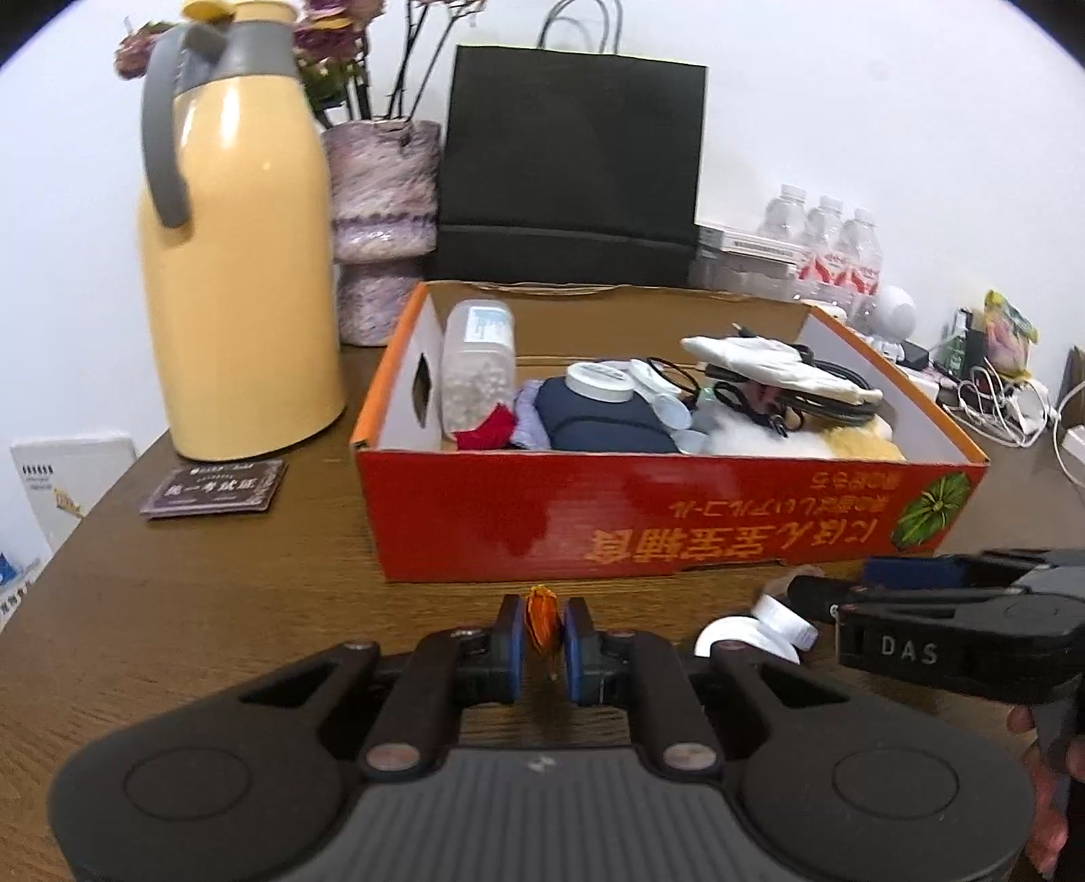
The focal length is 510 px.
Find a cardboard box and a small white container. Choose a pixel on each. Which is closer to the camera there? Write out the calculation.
Cardboard box: at (449, 515), depth ≈ 18.5 cm
Small white container: at (480, 344), depth ≈ 26.2 cm
Depths: 18.5 < 26.2
Closer: cardboard box
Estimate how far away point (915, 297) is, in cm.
59.0
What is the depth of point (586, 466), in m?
0.175
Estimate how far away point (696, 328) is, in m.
0.380
